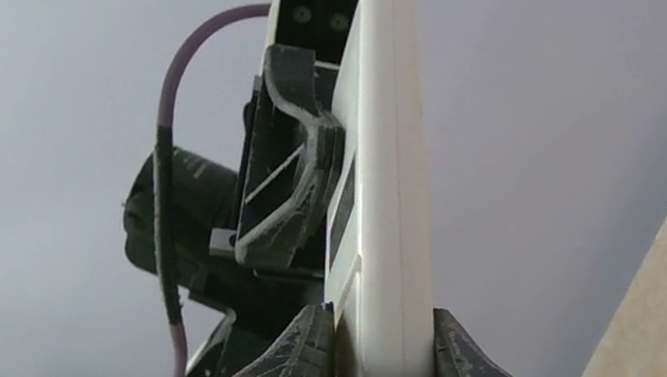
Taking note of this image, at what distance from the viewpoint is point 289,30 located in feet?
1.000

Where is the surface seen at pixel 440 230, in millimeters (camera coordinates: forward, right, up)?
(720, 130, -51)

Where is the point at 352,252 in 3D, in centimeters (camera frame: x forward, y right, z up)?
(13.7, 0.5, -1.5)

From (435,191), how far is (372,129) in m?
0.579

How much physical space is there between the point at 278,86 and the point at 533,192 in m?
0.529

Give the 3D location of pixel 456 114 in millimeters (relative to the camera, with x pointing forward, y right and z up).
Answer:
(709, 145, 87)

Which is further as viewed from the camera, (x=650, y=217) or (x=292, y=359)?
(x=650, y=217)

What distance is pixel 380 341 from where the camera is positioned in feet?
0.379

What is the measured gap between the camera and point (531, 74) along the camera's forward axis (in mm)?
699

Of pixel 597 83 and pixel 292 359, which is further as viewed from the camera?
pixel 597 83

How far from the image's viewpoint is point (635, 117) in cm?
69.2

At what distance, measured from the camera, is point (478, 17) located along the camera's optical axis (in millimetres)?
699

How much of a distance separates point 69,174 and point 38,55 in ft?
0.453

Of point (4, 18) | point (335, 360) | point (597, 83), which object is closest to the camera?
point (335, 360)

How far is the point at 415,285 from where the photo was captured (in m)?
0.123

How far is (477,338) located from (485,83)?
0.309 metres

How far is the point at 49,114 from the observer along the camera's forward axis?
74.5 centimetres

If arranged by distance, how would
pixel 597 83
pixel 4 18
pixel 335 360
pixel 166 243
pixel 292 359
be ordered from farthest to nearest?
pixel 4 18, pixel 597 83, pixel 166 243, pixel 335 360, pixel 292 359

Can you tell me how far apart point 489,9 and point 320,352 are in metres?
0.658

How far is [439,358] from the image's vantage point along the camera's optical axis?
0.105 m

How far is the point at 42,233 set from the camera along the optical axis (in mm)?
757

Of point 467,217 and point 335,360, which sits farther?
point 467,217

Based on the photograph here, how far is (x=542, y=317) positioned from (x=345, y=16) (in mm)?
543
